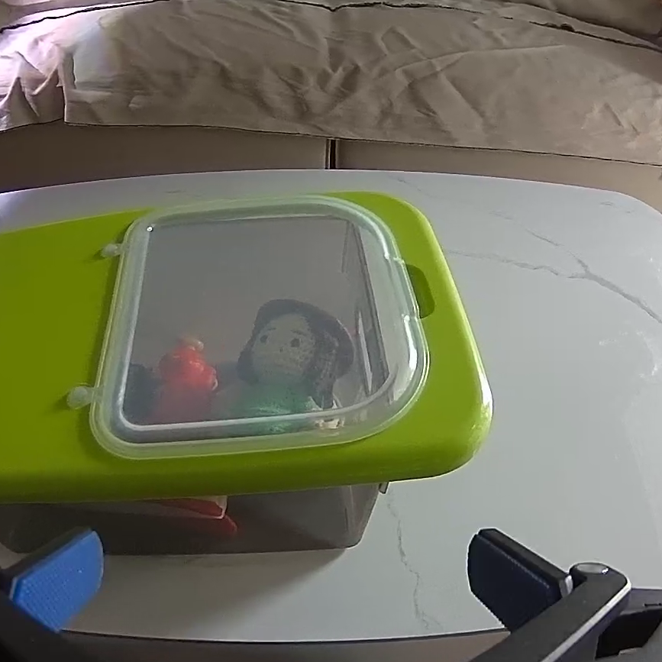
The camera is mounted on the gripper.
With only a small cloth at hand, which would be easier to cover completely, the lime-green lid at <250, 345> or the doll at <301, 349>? the doll
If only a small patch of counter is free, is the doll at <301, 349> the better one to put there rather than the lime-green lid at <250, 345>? yes
